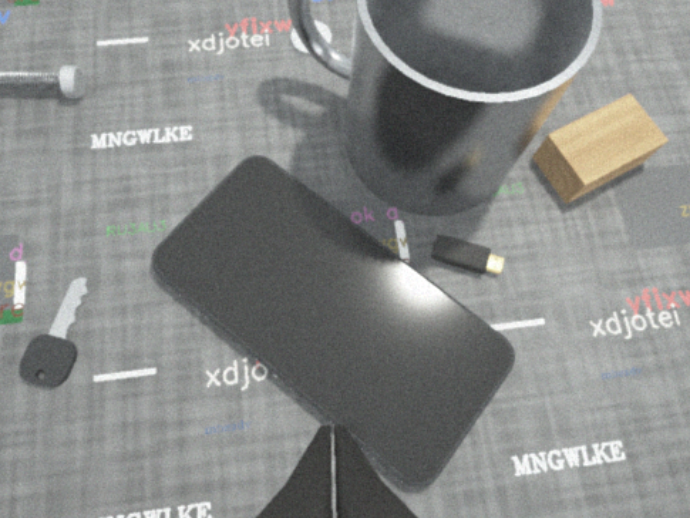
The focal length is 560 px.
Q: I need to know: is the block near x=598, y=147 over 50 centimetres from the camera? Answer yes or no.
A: no
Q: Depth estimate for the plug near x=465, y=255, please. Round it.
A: 26 centimetres
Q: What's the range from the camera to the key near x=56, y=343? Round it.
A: 24 centimetres
